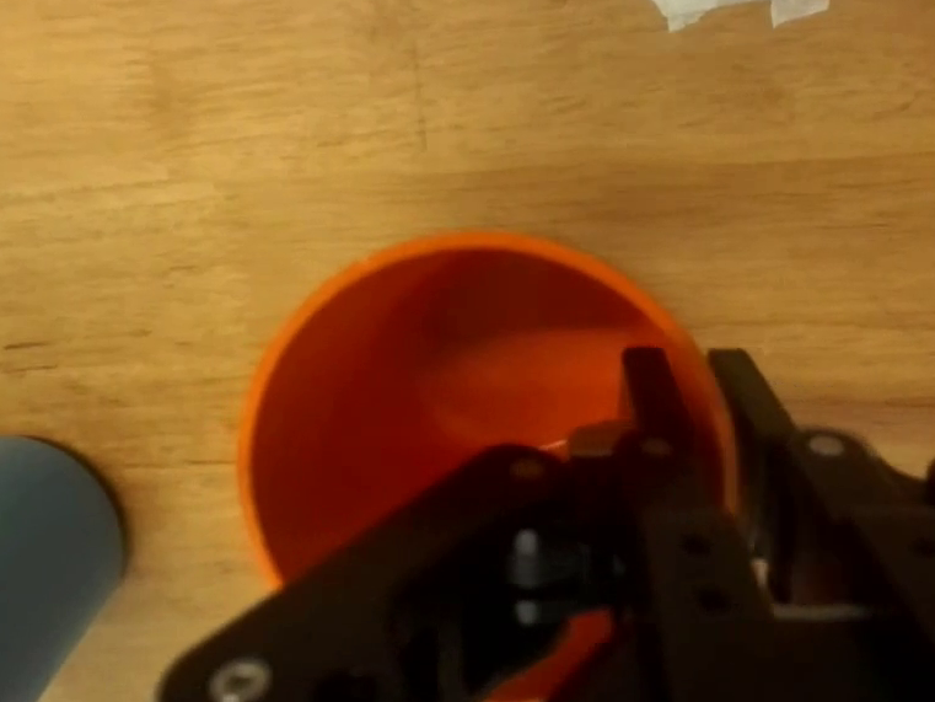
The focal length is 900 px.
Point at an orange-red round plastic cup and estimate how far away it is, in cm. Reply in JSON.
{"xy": [445, 355], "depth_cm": 20.7}
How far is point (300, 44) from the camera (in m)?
0.21
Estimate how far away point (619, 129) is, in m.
0.21
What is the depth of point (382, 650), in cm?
8.9
